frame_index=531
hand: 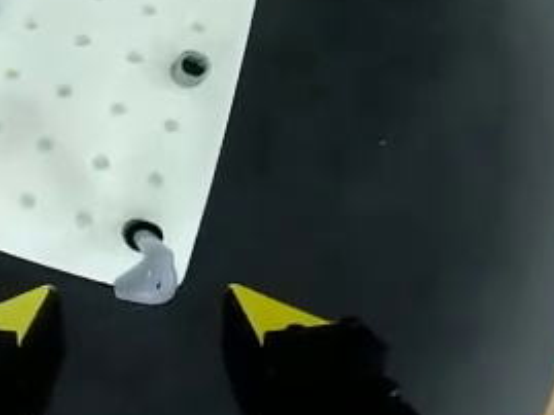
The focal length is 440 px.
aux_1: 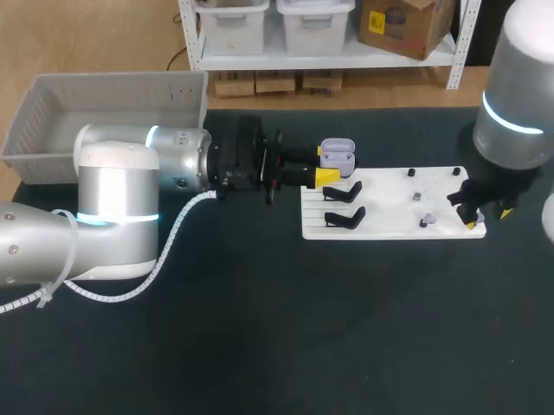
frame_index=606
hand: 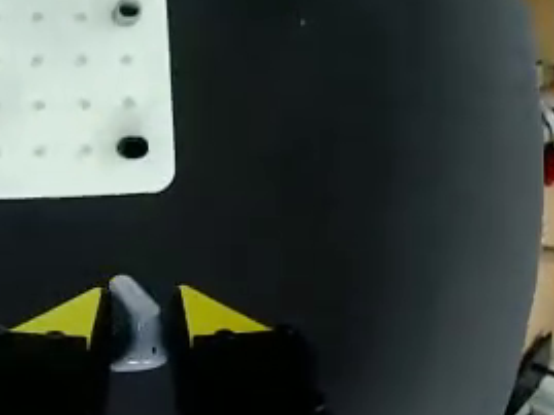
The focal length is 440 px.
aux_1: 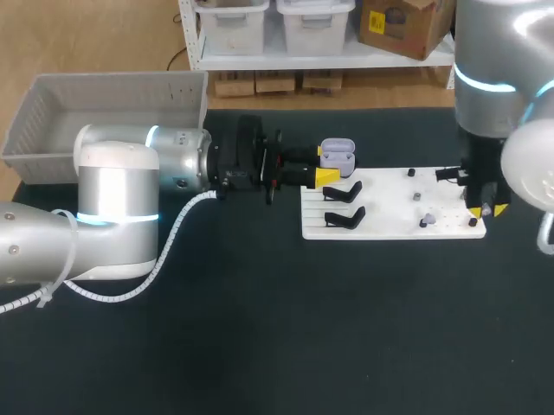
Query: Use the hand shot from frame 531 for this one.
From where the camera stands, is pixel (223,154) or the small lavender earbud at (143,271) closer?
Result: the small lavender earbud at (143,271)
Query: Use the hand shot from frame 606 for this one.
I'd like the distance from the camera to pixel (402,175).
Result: about 26.9 centimeters
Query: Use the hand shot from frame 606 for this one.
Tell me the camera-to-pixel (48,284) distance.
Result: about 17.4 centimeters
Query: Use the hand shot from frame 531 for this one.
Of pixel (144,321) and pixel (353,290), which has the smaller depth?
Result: pixel (144,321)
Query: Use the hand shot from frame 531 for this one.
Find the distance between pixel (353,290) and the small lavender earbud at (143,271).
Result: about 10.8 centimeters
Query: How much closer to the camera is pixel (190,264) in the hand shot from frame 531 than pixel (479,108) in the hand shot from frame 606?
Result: 15.0 centimeters
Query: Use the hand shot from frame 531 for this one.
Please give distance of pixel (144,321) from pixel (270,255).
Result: about 5.5 centimeters
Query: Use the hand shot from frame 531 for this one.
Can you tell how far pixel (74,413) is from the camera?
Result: about 14.1 centimeters
